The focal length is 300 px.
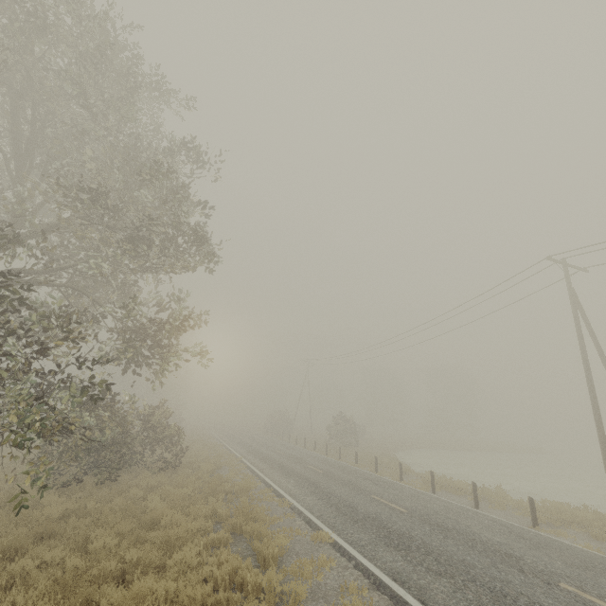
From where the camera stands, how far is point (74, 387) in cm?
743

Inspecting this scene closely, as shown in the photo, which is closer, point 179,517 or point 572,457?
point 179,517

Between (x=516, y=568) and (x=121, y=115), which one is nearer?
(x=516, y=568)

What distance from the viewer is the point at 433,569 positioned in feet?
23.7

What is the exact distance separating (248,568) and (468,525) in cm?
782

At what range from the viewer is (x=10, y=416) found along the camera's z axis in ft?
19.5

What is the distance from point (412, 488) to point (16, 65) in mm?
24433

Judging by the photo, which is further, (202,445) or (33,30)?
(202,445)

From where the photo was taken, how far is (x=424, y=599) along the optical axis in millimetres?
6086

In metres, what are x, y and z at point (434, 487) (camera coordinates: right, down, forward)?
(6.79, 9.54, 15.69)

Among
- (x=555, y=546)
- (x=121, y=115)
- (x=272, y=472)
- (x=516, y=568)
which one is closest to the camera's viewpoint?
(x=516, y=568)

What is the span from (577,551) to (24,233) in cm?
2143

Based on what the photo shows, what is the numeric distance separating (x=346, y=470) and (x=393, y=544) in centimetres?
1156

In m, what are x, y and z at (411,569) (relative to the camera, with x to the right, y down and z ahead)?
(2.58, 6.33, 7.20)

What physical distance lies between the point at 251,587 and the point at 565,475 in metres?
34.2

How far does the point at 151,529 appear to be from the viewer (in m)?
8.95

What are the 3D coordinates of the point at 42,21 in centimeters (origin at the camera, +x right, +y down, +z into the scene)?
(-768, -829, 892)

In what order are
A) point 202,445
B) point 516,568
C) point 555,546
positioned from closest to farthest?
point 516,568 < point 555,546 < point 202,445

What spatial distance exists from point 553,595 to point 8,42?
21007mm

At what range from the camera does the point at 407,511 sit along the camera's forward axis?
11344 millimetres

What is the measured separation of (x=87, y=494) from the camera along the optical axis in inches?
442

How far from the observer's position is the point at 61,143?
11.6m

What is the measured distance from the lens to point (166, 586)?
5.73m
